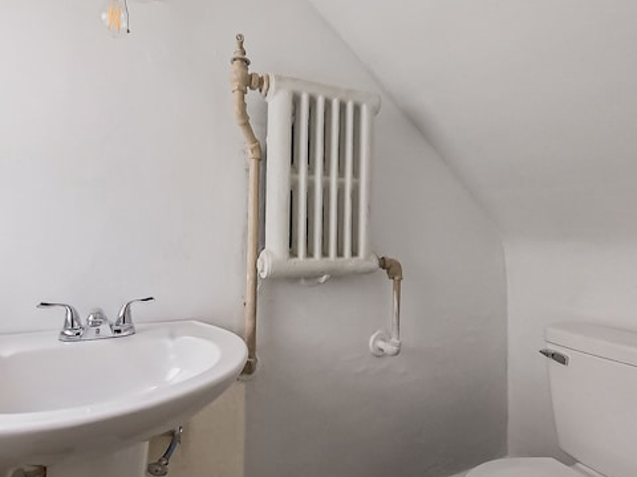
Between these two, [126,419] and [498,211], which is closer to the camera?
[126,419]

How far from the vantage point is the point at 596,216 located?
4.07 feet

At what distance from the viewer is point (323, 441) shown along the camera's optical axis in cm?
120

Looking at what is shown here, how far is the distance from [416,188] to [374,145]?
8.8 inches

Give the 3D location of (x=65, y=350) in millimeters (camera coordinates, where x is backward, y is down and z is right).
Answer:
(-767, 226, -512)

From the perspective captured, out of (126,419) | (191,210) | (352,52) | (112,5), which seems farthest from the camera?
(352,52)

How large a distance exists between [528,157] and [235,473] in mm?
1230

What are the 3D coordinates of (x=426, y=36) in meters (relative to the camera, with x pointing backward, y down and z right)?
(-1.07, -0.55, 0.29)

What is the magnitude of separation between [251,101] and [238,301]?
0.56 meters

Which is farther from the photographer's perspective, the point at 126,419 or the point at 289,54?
the point at 289,54

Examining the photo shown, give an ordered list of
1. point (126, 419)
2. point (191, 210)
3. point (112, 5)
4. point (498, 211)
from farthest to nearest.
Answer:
point (498, 211) > point (191, 210) > point (112, 5) > point (126, 419)

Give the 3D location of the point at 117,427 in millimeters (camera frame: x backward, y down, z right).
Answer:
(-491, 241, -258)

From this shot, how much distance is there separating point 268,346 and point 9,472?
63 centimetres

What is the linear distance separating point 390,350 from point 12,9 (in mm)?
1305

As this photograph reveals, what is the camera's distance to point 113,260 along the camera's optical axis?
0.92 metres

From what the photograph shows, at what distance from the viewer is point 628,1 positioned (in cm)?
77

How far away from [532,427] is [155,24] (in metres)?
1.81

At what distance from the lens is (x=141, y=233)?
3.11ft

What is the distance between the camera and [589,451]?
1.12 metres

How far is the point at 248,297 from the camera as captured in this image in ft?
3.31

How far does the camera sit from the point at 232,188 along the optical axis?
1059mm

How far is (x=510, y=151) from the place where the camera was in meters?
1.23
